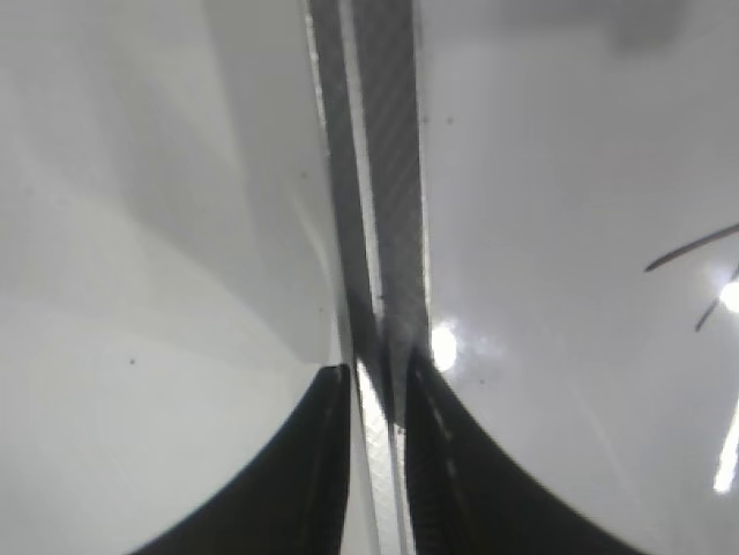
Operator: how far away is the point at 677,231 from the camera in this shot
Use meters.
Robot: Roughly 0.111 m.
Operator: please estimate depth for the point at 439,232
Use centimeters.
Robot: Roughly 10.8 cm.
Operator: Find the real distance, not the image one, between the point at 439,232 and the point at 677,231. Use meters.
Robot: Roughly 0.046 m.
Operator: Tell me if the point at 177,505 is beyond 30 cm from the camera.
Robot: No.
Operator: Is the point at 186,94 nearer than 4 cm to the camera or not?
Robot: No.
